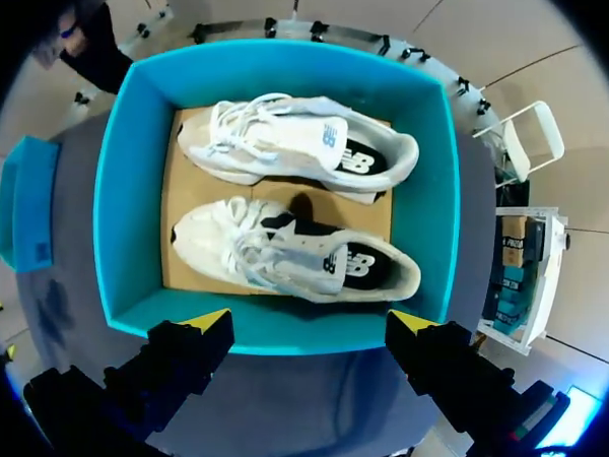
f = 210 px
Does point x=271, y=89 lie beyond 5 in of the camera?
yes
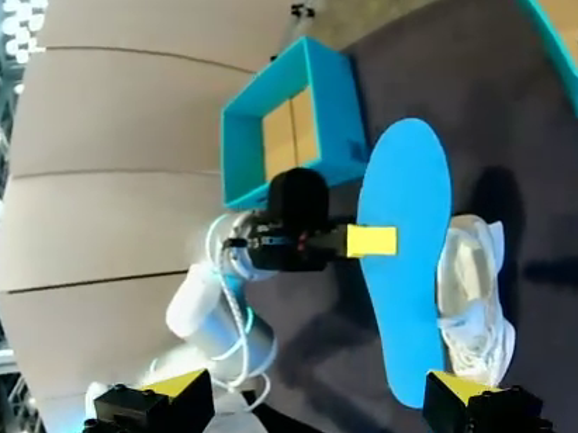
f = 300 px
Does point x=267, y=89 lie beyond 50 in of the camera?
no
